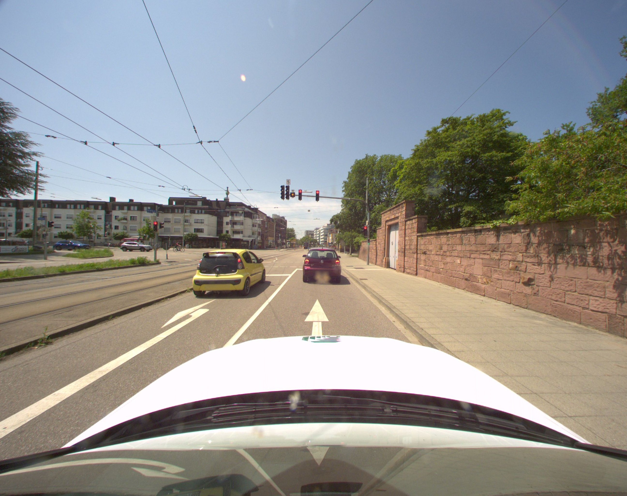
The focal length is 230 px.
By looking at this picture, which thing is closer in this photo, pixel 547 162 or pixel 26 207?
pixel 547 162

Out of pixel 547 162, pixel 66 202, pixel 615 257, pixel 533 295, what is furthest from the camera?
pixel 66 202

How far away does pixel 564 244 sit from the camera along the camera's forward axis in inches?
174

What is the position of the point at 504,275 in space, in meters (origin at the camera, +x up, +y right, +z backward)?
(-0.69, 4.64, -5.83)

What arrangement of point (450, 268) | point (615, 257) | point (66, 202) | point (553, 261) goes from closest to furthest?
point (615, 257), point (553, 261), point (450, 268), point (66, 202)

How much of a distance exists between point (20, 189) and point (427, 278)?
4103cm

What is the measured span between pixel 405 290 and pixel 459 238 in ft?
8.34

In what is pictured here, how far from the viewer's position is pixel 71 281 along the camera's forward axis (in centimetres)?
890

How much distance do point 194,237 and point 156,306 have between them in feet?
216

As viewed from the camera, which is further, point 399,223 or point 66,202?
point 66,202

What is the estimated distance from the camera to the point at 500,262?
5988 mm

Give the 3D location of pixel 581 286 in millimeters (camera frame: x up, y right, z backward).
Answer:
(-696, 4635, -4119)

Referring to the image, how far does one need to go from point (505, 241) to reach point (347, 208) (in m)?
26.2

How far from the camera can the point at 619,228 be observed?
11.8 ft

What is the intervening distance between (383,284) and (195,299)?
20.5 ft

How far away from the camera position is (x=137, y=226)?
2586 inches

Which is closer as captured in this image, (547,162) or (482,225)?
(547,162)

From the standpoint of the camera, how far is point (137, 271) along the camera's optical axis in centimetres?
1245

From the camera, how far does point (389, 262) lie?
15974 millimetres

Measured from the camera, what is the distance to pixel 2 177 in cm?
2201

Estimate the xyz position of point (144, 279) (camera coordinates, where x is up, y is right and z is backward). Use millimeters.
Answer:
(-1368, -7397, -9979)

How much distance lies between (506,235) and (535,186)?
5.55ft

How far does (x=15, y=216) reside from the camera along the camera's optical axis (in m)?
66.4
